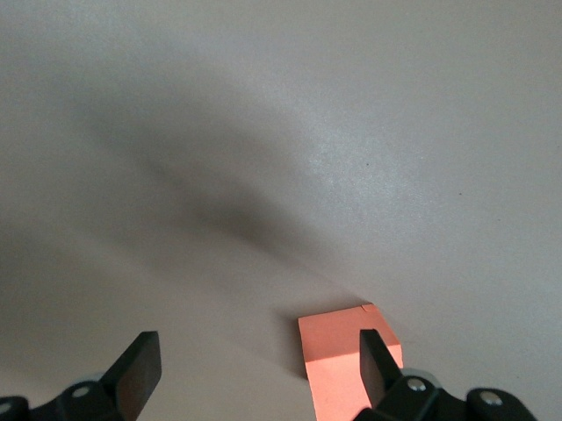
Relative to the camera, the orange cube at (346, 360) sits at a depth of 0.213 metres.
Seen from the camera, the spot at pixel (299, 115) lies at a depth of 0.241 metres.
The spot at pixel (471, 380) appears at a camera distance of 0.284 metres.
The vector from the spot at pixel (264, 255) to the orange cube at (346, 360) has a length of 0.093 metres.
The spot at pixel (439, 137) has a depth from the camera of 0.246 metres.
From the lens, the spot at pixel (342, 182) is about 0.251 metres away.
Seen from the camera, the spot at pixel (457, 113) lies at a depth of 0.243 metres.
